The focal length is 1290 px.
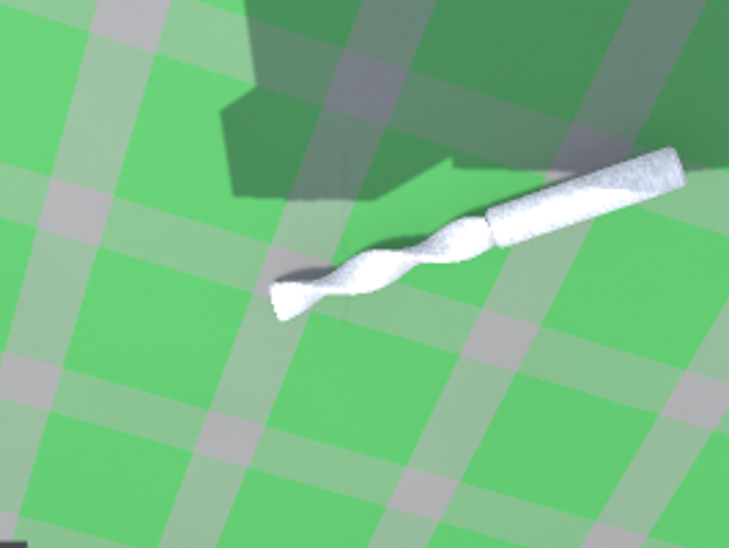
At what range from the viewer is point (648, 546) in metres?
0.207

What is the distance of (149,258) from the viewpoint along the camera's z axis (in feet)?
0.586

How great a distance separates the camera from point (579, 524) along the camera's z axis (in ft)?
0.670

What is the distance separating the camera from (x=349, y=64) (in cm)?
16.2

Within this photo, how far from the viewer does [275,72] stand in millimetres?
162
